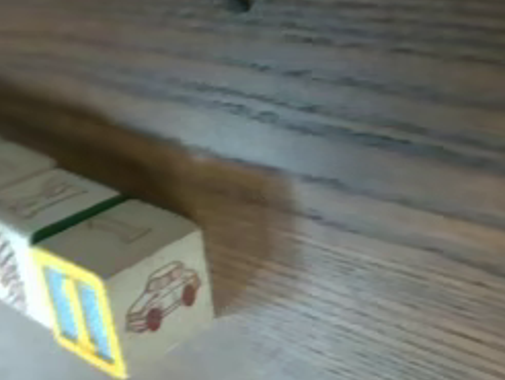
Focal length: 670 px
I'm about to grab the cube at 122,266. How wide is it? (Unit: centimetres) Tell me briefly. Around 4 cm across.
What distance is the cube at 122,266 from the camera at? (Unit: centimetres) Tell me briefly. Somewhere near 15 cm.
